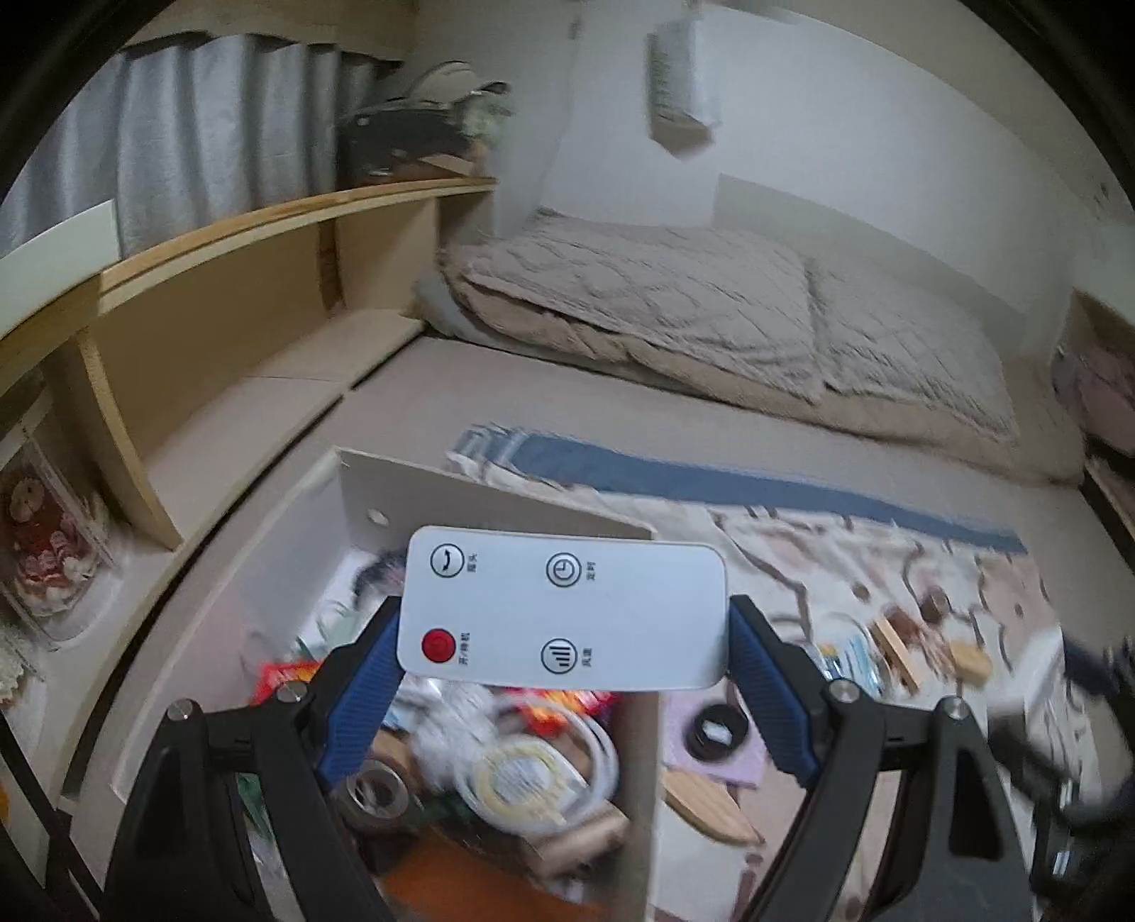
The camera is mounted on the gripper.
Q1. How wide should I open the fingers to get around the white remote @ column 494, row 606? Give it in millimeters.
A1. 39 mm

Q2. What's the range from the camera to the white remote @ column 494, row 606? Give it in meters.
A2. 0.104 m

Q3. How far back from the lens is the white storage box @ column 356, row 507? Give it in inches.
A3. 13.7 in

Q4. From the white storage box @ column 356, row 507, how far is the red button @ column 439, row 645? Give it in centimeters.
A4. 29.1 cm

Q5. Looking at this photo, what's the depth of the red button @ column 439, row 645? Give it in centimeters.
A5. 9.9 cm

